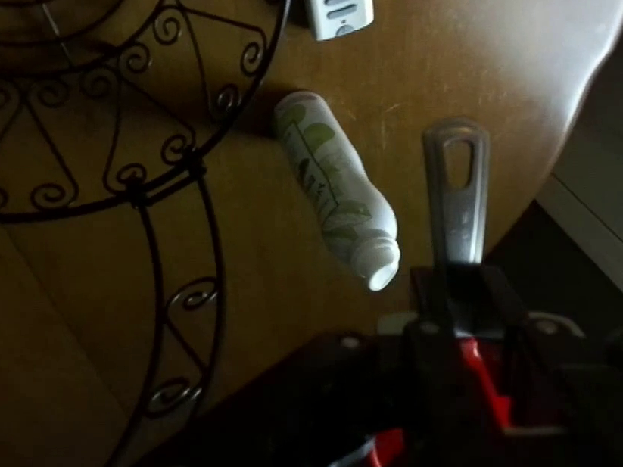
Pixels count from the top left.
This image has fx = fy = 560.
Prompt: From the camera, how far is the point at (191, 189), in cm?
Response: ~52.0 cm

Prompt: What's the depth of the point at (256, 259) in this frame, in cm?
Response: ~60.6 cm

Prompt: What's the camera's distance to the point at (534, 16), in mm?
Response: ~498 mm

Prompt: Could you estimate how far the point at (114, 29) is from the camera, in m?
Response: ~0.400 m

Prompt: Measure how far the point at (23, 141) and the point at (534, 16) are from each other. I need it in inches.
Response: ~17.1 in

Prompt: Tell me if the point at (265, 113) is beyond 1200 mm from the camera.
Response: no

